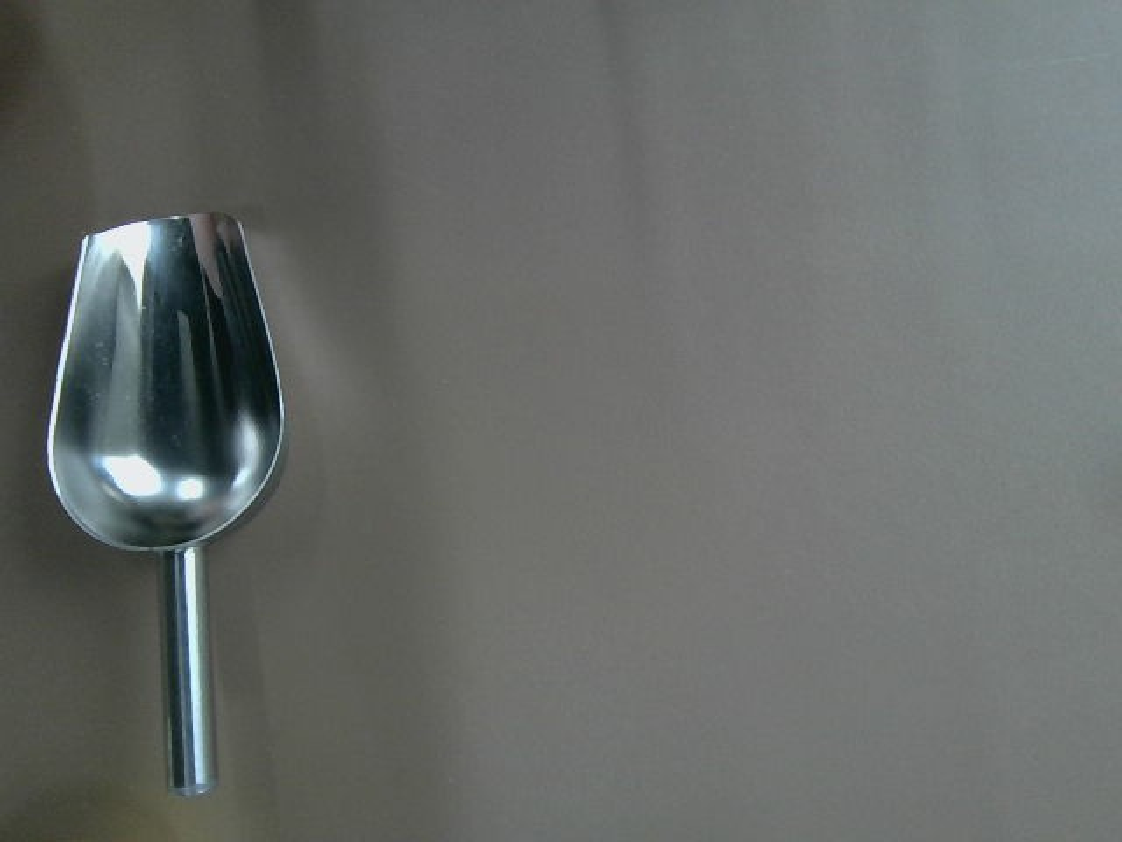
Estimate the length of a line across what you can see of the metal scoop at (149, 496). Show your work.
True span ≈ 7.7 cm
Endpoints: (53, 482), (247, 511)
Apparent span = √((247 - 53)² + (511 - 482)²) = 196 px
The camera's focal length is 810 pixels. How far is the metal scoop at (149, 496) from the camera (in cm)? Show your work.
Distance from the camera = focal length · true span / apparent span = 810 · 7.7 / 196 = 31.8 cm
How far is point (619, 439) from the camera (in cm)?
36.2
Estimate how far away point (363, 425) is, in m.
0.365
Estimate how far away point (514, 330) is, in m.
0.362
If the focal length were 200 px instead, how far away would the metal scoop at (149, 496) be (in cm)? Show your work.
Distance from the camera = focal length · true span / apparent span = 200 · 7.7 / 196 = 7.9 cm
